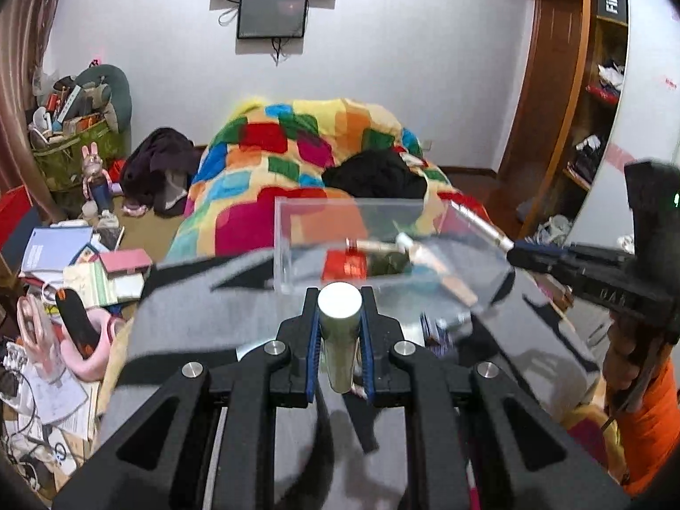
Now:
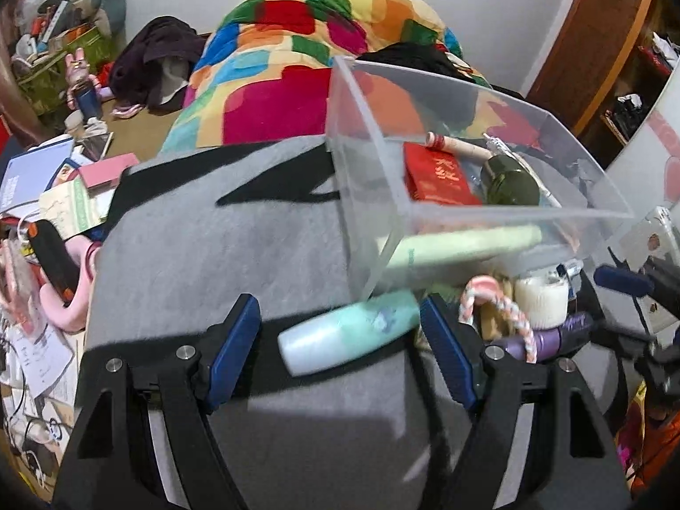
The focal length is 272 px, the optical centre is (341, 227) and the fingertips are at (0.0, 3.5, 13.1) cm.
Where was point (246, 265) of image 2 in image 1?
[223, 322]
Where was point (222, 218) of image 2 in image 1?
[212, 297]
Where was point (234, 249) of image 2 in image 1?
[217, 313]
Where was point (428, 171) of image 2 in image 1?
[338, 268]
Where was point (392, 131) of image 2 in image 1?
[318, 243]
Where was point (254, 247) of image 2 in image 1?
[228, 314]
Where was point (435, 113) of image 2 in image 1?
[361, 222]
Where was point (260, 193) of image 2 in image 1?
[234, 284]
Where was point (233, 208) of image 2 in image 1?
[218, 293]
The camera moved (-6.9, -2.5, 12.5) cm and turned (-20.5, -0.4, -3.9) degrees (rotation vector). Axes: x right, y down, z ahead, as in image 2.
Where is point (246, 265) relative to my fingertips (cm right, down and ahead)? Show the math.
In image 1: (223, 322)
Lens distortion: too large to triangulate
Depth by eye ≈ 14.0 cm
Right of the camera ≈ -5.2 cm
Down from the camera ≈ 2.0 cm
From the fingertips = (right, down, depth) − fingertips = (-5.2, 2.0, 14.0) − (0.0, 3.5, 13.1) = (-5.2, -1.5, 0.9) cm
Between the fingers? no
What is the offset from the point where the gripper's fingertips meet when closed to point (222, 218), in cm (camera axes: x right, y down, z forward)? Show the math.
In image 1: (212, 297)
Lens distortion: too large to triangulate
Depth by eye ≈ 15.1 cm
Right of the camera ≈ -7.1 cm
Down from the camera ≈ -0.5 cm
From the fingertips = (right, down, depth) − fingertips = (-7.1, -0.5, 15.1) − (0.0, 3.5, 13.1) = (-7.1, -4.0, 2.0) cm
Between the fingers? no
